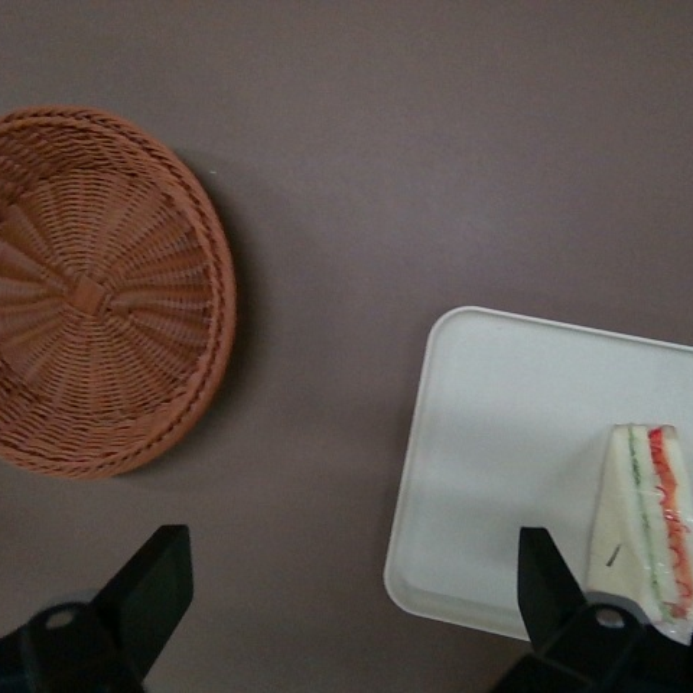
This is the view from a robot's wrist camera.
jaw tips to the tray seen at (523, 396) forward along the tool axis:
291 millimeters
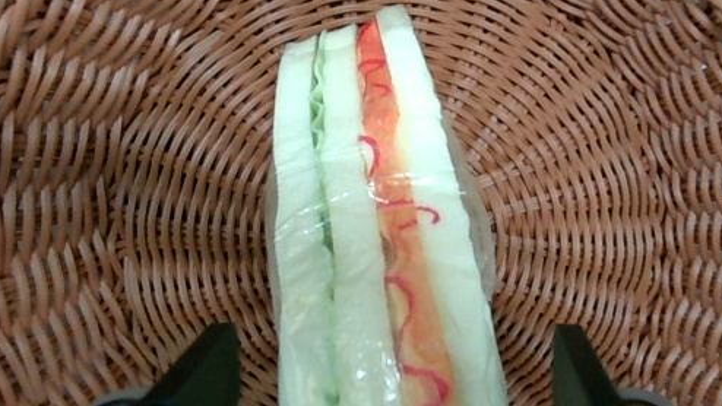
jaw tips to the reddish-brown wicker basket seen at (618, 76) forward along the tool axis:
74 millimeters
